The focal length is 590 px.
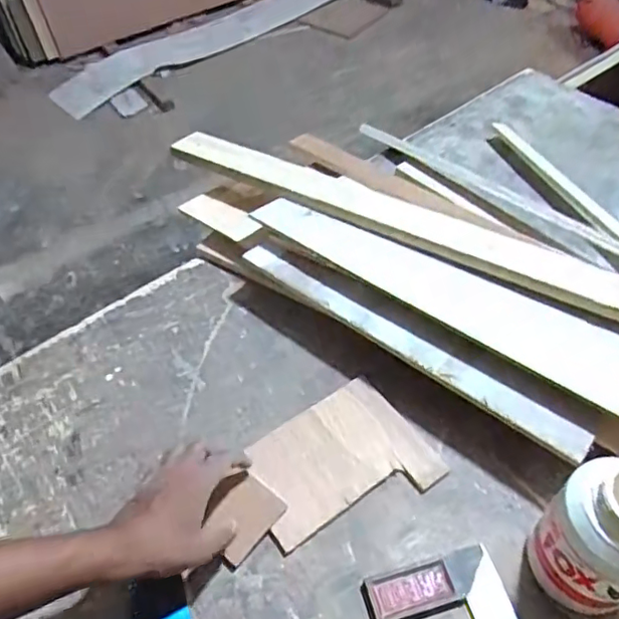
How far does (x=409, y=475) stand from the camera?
62.0 centimetres

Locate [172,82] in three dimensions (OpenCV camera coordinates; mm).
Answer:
(-607, -1003, 2590)

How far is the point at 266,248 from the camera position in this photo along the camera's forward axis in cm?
75.6

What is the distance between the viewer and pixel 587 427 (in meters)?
0.585

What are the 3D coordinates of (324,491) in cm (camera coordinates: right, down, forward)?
(1.5, 18.9, 60.5)

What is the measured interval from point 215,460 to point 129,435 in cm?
15.3

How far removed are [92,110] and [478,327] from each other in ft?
7.213

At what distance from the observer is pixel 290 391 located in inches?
27.77

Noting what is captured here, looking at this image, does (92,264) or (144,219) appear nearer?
(92,264)

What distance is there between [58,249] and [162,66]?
1.139m

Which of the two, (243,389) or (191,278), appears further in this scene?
(191,278)

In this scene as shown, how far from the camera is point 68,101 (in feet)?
7.877

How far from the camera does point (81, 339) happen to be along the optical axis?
0.739m

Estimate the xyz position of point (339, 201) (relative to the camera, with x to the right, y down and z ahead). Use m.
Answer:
(0.040, -0.147, 0.799)

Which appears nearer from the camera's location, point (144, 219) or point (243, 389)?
point (243, 389)

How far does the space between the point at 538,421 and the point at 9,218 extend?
6.424ft

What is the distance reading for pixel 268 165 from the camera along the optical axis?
0.812 m

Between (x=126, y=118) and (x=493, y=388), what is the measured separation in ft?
7.128

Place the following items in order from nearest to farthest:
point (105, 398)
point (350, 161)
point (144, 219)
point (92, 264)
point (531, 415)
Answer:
point (531, 415)
point (105, 398)
point (350, 161)
point (92, 264)
point (144, 219)

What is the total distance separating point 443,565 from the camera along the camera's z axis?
22.04 inches

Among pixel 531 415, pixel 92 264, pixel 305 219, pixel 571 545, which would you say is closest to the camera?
pixel 571 545

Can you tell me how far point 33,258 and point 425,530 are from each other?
1.706 meters

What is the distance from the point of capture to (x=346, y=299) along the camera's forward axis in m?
0.708
